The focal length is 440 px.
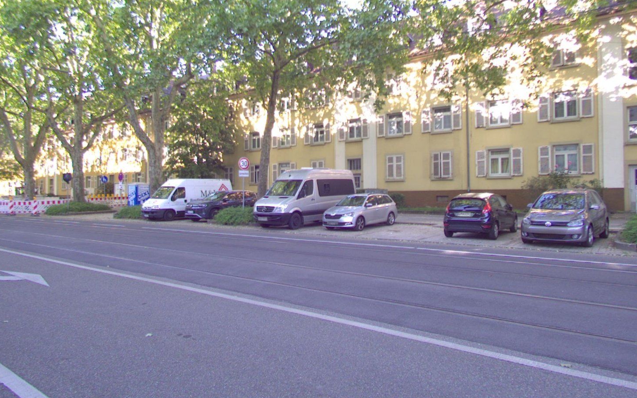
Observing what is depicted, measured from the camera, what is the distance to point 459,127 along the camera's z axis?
27.5m

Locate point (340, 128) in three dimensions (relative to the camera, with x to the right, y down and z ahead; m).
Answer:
(1.64, -5.13, 32.78)

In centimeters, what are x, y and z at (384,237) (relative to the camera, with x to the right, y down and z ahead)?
(238, 133, 1592)

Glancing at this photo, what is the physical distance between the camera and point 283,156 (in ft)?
120

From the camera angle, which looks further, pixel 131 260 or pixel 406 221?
pixel 406 221

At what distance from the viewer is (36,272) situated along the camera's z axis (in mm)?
8163

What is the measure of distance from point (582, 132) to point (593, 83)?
2498mm

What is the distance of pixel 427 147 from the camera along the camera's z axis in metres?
28.9

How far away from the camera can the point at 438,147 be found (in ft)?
93.2

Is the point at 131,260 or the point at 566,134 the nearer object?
the point at 131,260

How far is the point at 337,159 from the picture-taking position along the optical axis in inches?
1300

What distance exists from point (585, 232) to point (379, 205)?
8585 millimetres

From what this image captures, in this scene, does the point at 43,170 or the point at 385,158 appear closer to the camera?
the point at 385,158

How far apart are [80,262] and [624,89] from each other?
25.3 m

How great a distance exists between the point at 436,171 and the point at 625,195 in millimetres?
9979

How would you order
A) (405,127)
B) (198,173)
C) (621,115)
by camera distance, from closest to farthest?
(621,115)
(405,127)
(198,173)

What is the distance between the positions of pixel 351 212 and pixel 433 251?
6.92 meters

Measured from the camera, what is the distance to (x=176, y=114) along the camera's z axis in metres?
39.5

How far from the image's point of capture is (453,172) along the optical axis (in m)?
27.9

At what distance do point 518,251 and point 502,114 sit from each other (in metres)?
17.4

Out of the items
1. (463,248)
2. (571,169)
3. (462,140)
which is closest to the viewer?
(463,248)

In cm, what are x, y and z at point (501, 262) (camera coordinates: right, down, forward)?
(363, 122, 881)

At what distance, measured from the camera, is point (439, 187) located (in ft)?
93.4
